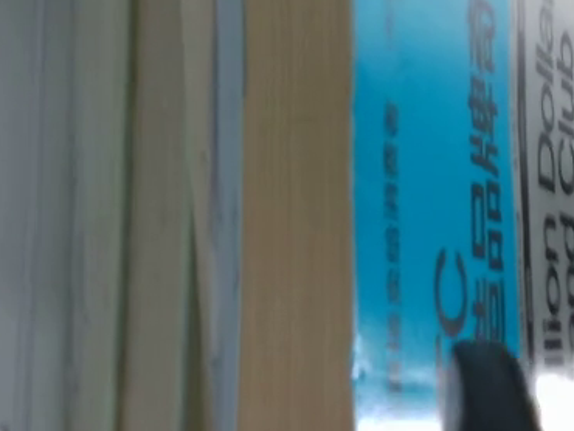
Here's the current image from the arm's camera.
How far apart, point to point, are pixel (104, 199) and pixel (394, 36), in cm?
~8.1 centimeters
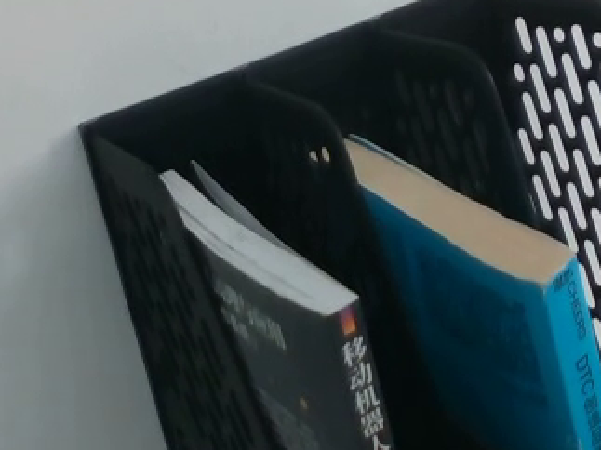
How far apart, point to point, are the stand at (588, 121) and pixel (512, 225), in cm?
~18.3 centimeters
